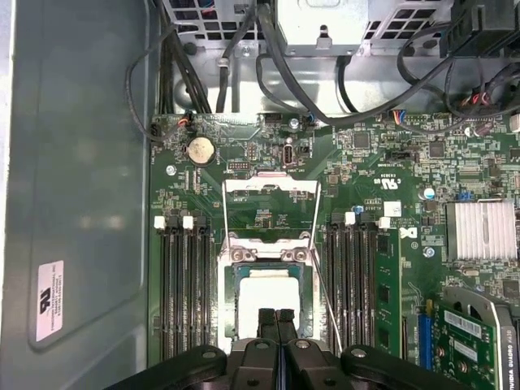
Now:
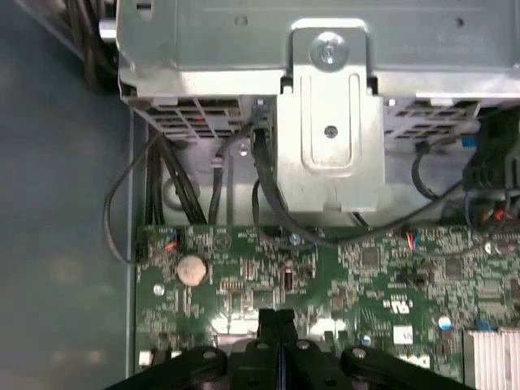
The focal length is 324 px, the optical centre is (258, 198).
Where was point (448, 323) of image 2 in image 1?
[433, 194]
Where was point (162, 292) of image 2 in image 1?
[174, 172]
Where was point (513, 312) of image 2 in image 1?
[490, 187]
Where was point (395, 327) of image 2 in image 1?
[385, 203]
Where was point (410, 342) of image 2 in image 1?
[399, 215]
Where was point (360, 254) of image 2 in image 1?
[352, 137]
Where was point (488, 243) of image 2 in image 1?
[468, 128]
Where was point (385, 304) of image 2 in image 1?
[376, 181]
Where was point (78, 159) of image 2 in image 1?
[107, 15]
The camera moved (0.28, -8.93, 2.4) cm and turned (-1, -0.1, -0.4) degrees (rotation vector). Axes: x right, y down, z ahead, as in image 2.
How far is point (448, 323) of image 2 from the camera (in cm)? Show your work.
Match in image 1: (433, 194)
Lens distortion: small
With the camera's turn undone = (433, 194) rotated by (1, 0.1, 0.4) degrees = (434, 190)
Disparity in y = 190 - 323 = -133 px
Pixels from centre = 190 - 198 = -8 px
Depth = (focal length × move down - pixels from centre × move ahead) / disparity = (324 × (-8.93) - (-8) × 2.4) / (-133) = (-2893.32 - (-19.2)) / (-133) = -2874.12 / (-133) = 21.6 cm
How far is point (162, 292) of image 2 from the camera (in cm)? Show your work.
Match in image 1: (174, 172)
Lens distortion: small
With the camera's turn undone = (174, 172) rotated by (1, 0.1, 0.4) degrees = (175, 166)
Disparity in y = 166 - 292 = -126 px
Pixels from centre = 166 - 198 = -32 px
Depth = (focal length × move down - pixels from centre × move ahead) / disparity = (324 × (-8.93) - (-32) × 2.4) / (-126) = (-2893.32 - (-76.8)) / (-126) = -2816.52 / (-126) = 22.4 cm
